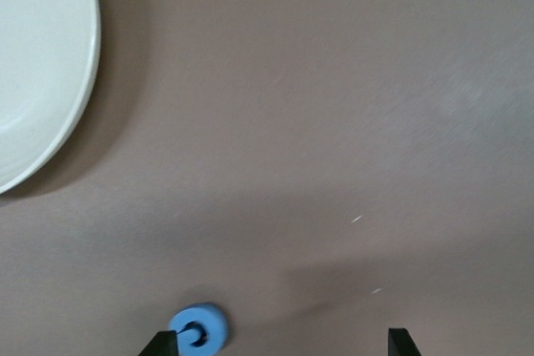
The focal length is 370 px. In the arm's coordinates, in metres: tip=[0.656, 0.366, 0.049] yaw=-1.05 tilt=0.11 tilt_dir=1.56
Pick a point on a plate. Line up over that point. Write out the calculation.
Plate: at (50, 10)
Spot straight below the gripper: (296, 299)
Offset right in the image ~ -0.131 m
Offset up in the image ~ 0.164 m
Image right, in the arm's axes = (cos(yaw), sin(yaw)) = (cos(-1.05), sin(-1.05)) = (0.498, -0.867)
Image up, in the arm's axes = (-sin(yaw), cos(yaw)) = (0.867, 0.498)
Move = offset right * image right + offset up * image up = -0.131 * (0.498, -0.867) + 0.164 * (0.867, 0.498) = (0.077, 0.195) m
Target = tip + move = (0.656, 0.366) + (0.077, 0.195) = (0.733, 0.561) m
Length of the move = sqrt(0.077**2 + 0.195**2) = 0.210 m
Lined up before moving (within 0.02 m)? 0.210 >= 0.02, so no
